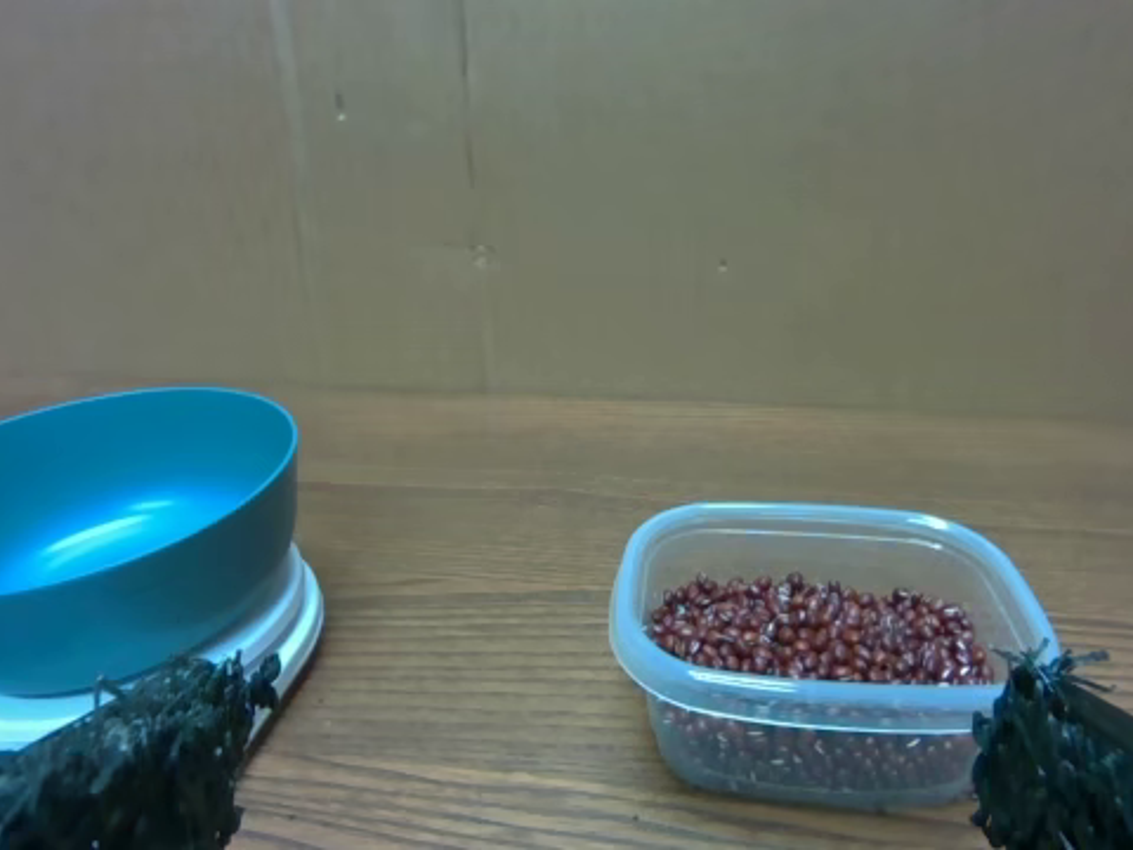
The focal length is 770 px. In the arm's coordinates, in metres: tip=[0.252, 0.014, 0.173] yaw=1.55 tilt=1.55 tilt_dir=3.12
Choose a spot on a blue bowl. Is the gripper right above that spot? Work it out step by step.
Blue bowl: at (88, 532)
Where the gripper would land: below the image
Error right in the image ≈ -0.267 m
Error up in the image ≈ 0.239 m
Image right, in the arm's axes = (cos(yaw), sin(yaw)) = (cos(1.55), sin(1.55)) = (0.021, 1.000)
Image up, in the arm's axes = (-sin(yaw), cos(yaw)) = (-1.000, 0.021)
Move = error right · image right + error up · image up = -0.267 · (0.021, 1.000) + 0.239 · (-1.000, 0.021) = (-0.245, -0.262) m
Target = tip + move = (0.252, 0.014) + (-0.245, -0.262) = (0.007, -0.248) m
Length of the move = √((-0.245)² + (-0.262)²) = 0.359 m
Lined up (within 0.02 m)? 0.359 ≥ 0.02, so no
